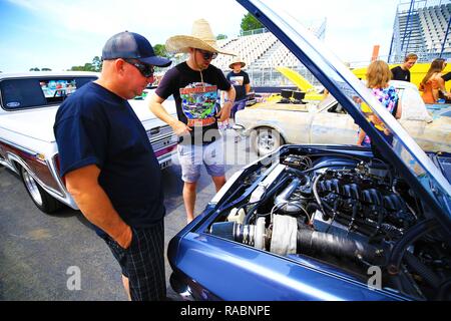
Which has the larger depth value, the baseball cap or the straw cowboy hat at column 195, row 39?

the straw cowboy hat

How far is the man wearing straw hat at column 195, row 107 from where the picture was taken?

2.17 m

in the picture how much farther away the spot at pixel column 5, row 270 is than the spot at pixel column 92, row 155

1.03 m

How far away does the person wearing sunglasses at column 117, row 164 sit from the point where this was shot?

1.22 m

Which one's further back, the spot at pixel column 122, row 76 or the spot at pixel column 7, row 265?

the spot at pixel column 7, row 265

